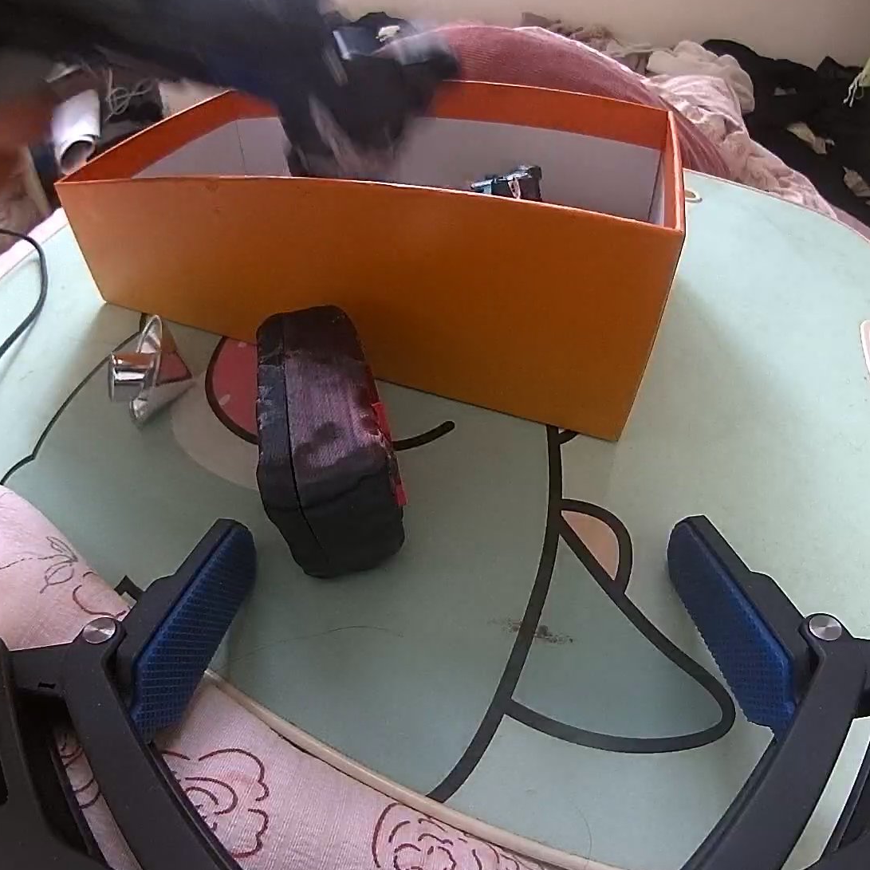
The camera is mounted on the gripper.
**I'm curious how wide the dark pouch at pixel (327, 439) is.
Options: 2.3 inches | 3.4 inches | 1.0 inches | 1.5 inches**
1.0 inches

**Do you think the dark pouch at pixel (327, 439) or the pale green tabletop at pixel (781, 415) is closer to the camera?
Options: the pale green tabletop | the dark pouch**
the dark pouch

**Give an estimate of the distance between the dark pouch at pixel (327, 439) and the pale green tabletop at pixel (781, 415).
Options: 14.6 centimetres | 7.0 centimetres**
14.6 centimetres

